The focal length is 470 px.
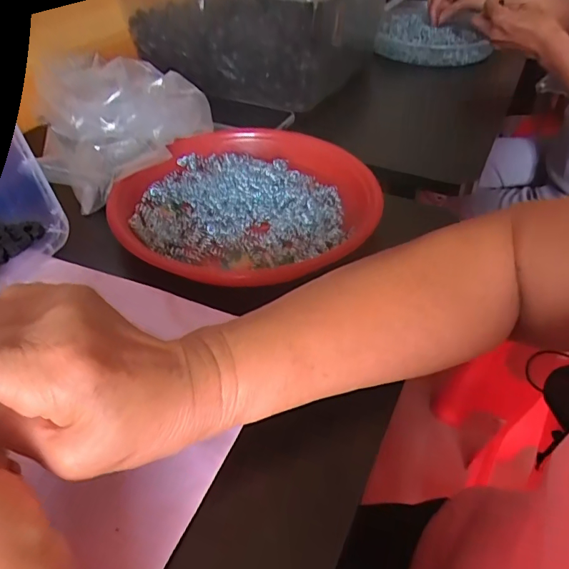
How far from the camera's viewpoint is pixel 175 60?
589 millimetres

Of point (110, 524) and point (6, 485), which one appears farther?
point (110, 524)

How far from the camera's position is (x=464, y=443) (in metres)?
1.042

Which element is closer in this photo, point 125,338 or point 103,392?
point 103,392

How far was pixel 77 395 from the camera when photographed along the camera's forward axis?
17.3 cm

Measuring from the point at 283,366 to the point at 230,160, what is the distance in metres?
0.292

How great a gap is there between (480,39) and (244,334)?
2.257 feet

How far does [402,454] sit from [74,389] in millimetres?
1018

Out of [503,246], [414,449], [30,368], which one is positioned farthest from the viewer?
[414,449]

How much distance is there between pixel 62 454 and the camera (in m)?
0.184

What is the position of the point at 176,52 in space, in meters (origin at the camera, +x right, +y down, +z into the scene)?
(-0.133, -0.287, 0.584)

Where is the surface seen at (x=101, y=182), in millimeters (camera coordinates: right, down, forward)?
(-166, -92, 425)

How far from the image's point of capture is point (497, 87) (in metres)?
0.863

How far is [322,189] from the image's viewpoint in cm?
45.8

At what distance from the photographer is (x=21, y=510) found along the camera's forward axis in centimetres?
16.7

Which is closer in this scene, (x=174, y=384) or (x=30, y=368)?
(x=30, y=368)

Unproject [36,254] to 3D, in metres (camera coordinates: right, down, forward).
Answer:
(-0.205, -0.025, 0.388)

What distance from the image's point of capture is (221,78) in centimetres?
59.1

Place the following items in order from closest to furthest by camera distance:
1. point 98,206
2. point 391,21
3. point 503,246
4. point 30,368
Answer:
point 30,368 < point 503,246 < point 98,206 < point 391,21

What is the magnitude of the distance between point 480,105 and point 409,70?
0.224m

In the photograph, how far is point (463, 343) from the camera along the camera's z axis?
279 millimetres

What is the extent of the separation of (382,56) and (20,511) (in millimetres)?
792

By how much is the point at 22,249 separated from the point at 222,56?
0.342m
